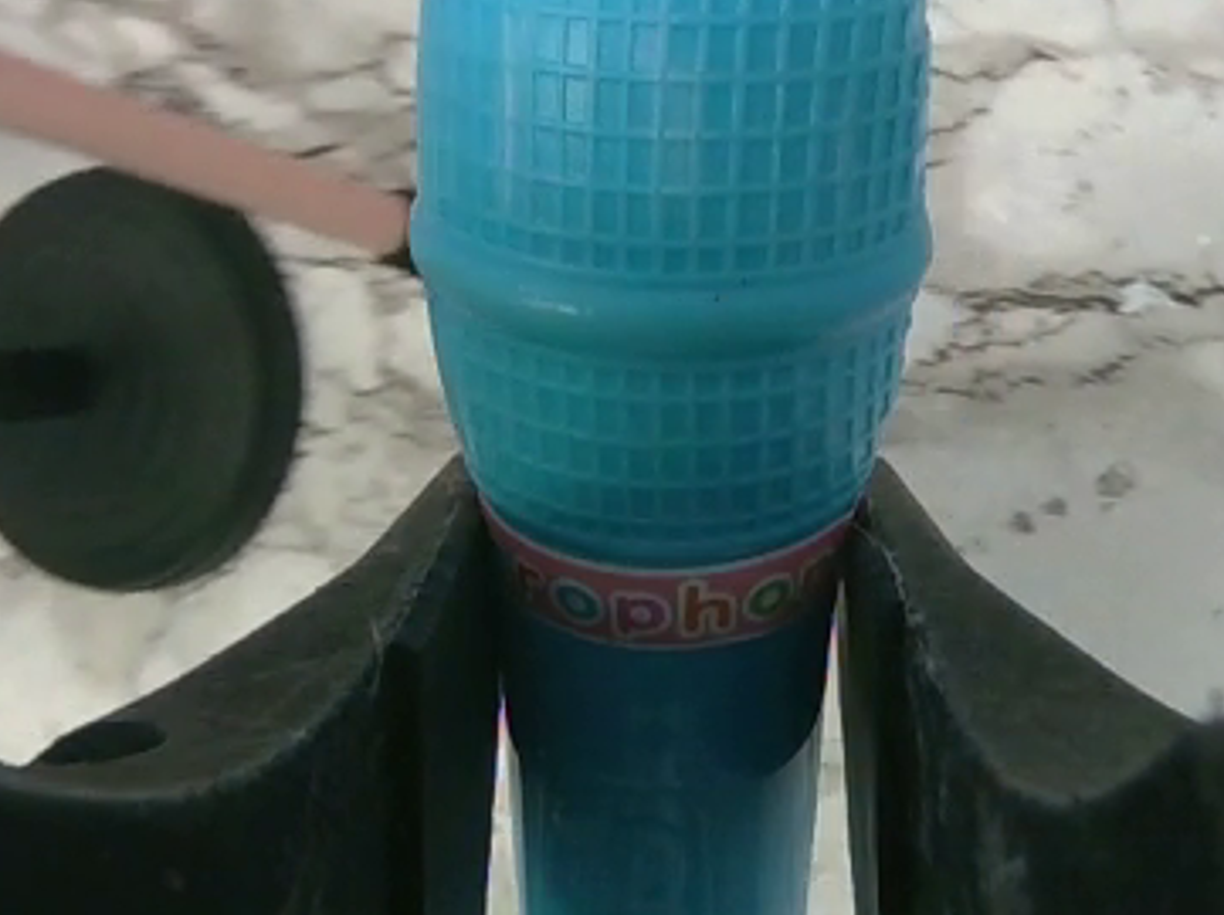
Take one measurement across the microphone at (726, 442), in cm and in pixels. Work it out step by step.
Actual size ≈ 3.5 cm
Endpoints: (462, 442), (876, 442)
Apparent size = 876 − 462 = 414 px
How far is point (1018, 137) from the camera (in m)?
0.269
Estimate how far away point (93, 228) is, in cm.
33.5
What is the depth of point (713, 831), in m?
0.122
